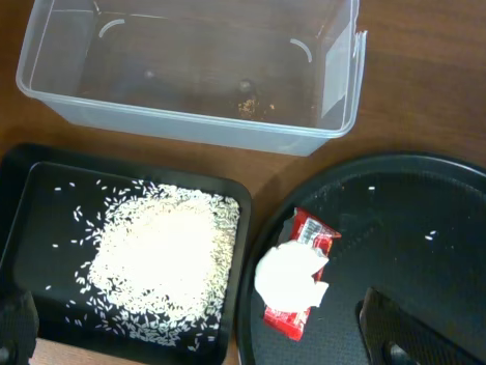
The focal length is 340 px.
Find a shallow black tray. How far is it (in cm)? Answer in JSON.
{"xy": [16, 260], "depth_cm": 37.2}
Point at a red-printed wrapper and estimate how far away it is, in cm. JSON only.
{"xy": [312, 233], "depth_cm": 34.8}
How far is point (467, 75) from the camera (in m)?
0.410
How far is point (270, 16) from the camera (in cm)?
43.1
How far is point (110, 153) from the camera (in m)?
0.400
